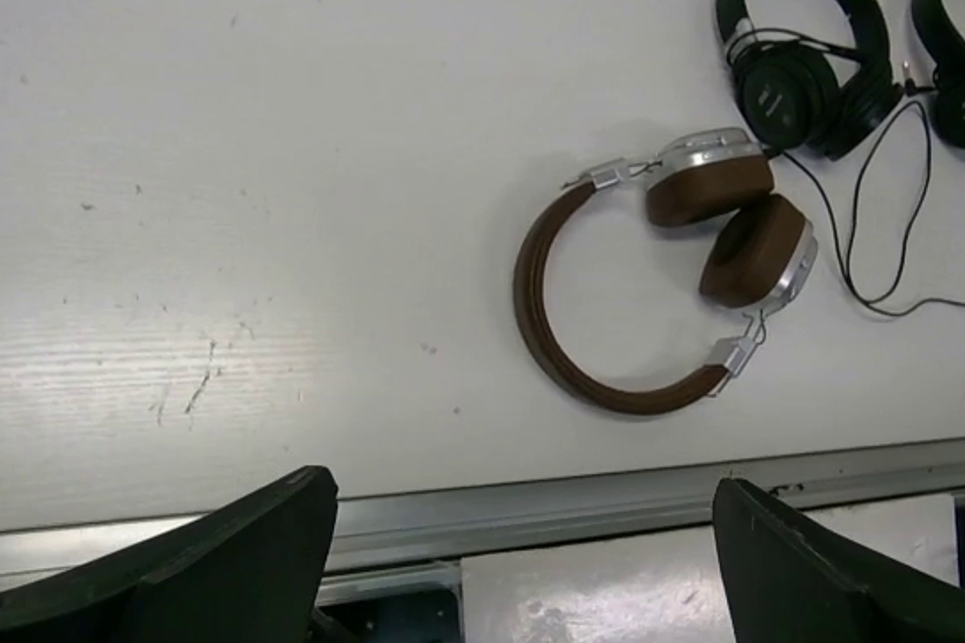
Estimate the headphones at pixel 709,174's real width, not how big it looks in the image. Tell me briefly.
The headphones at pixel 709,174 is roughly 18.5 cm across.
Say the depth of the headphones at pixel 709,174. Tell me briefly.
Relative to the camera, the headphones at pixel 709,174 sits at a depth of 41.9 cm.
What's the z-distance of the brown headband at pixel 677,396 from the camera? Tell me briefly.
The estimated depth of the brown headband at pixel 677,396 from the camera is 44.5 cm.
